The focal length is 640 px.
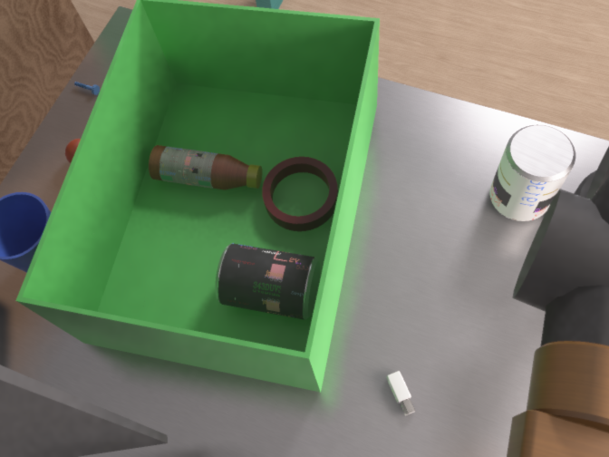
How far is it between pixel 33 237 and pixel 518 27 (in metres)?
1.726

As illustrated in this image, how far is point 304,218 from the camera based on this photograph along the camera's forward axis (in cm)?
79.4

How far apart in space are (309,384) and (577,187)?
0.420 metres

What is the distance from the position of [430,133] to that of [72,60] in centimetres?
66.6

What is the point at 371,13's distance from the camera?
211.5 centimetres

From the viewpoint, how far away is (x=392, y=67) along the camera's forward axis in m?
2.016

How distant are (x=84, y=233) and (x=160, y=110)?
240 mm

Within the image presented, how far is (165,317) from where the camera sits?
2.562ft

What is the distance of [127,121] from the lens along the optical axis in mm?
793

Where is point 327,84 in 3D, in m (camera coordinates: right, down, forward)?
(0.031, -0.194, 0.859)

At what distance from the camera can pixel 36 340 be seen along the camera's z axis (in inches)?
30.94

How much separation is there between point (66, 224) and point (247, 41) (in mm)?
324

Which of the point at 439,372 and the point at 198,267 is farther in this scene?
the point at 198,267

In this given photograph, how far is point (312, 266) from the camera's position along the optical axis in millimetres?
719

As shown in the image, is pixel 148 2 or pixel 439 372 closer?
pixel 439 372

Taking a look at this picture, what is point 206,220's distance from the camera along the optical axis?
83.2 cm

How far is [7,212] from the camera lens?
29.97 inches

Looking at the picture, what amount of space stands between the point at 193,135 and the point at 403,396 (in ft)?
1.481

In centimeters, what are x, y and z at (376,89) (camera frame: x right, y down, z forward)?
(9.4, -18.3, 83.9)

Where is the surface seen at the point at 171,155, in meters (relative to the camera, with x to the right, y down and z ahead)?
(-0.173, -0.095, 0.823)
